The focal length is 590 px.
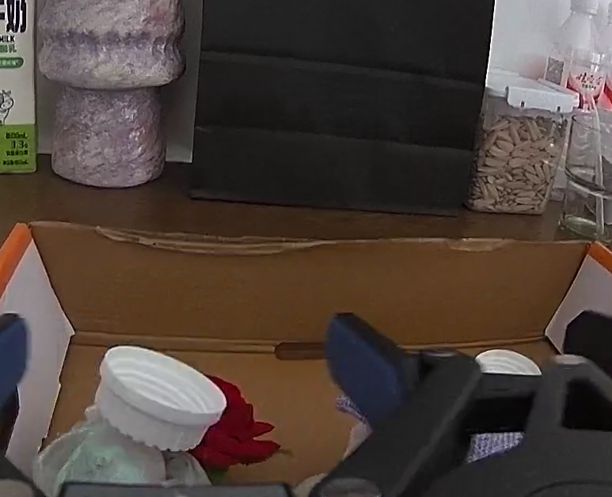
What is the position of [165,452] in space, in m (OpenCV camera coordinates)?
(-0.042, 0.066, 0.179)

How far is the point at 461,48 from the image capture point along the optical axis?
1.586ft

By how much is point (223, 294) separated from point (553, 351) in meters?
0.214

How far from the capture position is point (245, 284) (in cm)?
30.4

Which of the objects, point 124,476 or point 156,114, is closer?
point 124,476

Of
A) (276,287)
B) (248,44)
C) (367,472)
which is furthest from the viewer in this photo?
(248,44)

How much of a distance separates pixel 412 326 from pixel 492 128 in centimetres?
27.1

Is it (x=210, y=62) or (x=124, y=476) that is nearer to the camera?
(x=124, y=476)

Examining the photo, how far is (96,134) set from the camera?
486 millimetres

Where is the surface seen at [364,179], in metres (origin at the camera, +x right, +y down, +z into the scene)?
(0.053, -0.061, 0.527)

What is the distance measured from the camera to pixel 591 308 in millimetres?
331

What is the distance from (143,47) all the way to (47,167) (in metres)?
0.165

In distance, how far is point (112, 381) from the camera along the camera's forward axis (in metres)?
0.176

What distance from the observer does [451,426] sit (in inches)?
3.24

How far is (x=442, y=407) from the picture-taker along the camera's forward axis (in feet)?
0.284

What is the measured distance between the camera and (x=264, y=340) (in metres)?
0.323

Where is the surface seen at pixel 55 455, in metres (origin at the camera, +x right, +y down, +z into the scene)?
(-0.074, 0.066, 0.163)

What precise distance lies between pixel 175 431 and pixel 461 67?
16.50 inches

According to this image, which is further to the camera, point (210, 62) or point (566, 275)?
point (210, 62)

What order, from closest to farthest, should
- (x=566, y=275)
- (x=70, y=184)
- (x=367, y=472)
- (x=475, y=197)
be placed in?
1. (x=367, y=472)
2. (x=566, y=275)
3. (x=70, y=184)
4. (x=475, y=197)

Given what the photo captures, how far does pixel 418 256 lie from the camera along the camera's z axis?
316 millimetres

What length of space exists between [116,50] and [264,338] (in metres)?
0.274

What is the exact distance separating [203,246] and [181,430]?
0.419 ft
